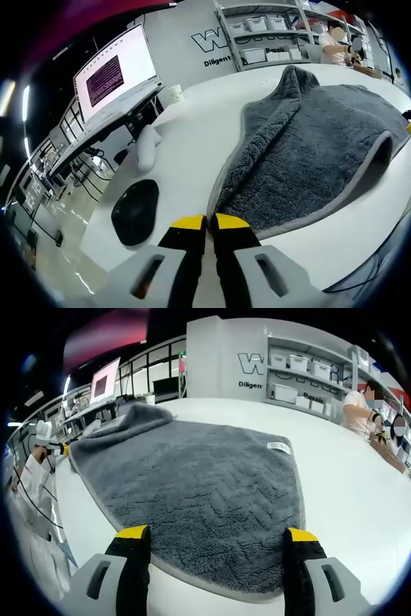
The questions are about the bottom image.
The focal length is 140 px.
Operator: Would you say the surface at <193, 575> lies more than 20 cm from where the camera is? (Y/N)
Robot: N
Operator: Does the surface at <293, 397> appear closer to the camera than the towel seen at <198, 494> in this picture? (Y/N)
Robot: N
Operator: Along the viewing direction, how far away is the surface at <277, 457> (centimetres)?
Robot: 22.1 cm
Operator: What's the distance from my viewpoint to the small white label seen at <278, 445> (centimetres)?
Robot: 25.8 cm
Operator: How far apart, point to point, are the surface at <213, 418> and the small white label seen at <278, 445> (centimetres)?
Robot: 26.3 cm
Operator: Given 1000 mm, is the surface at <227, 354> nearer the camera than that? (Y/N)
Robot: N
